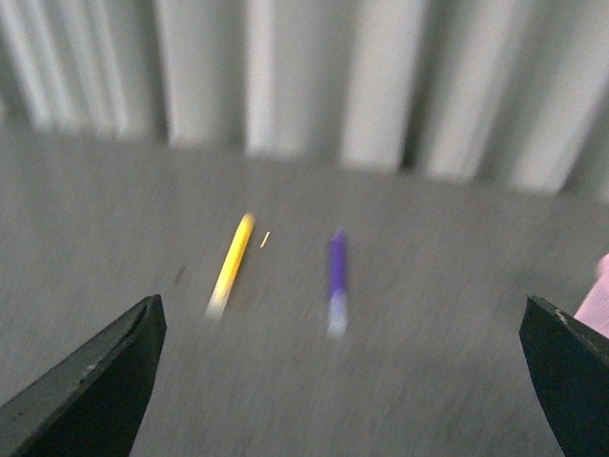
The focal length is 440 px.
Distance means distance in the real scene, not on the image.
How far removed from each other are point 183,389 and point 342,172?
0.380 meters

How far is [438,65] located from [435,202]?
7.28 inches

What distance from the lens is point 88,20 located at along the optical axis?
0.582m

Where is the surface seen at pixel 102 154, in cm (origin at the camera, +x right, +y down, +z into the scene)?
(-28.0, -10.2, 60.5)

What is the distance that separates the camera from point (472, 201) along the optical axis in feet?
1.949

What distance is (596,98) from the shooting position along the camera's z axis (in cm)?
56.1

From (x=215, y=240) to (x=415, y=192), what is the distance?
280 millimetres

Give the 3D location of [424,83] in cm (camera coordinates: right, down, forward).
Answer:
(16.8, -20.3, 61.7)

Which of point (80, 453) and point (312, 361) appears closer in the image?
point (80, 453)

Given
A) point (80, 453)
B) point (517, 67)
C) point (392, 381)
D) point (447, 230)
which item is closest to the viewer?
point (80, 453)

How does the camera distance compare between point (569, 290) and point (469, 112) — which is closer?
point (569, 290)

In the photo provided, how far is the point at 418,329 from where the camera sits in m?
0.404

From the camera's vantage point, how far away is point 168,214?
512 mm

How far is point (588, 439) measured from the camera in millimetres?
82

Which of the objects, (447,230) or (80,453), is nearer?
(80,453)

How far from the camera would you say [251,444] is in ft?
1.010

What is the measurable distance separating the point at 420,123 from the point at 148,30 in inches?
16.42

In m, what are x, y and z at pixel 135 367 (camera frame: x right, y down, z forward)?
(-0.033, 0.027, 0.086)

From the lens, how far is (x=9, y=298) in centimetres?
39.3

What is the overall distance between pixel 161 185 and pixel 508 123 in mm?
490

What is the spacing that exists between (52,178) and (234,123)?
0.271 m

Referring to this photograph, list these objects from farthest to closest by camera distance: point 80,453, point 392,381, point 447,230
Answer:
1. point 447,230
2. point 392,381
3. point 80,453

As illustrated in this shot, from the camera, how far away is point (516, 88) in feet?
1.972
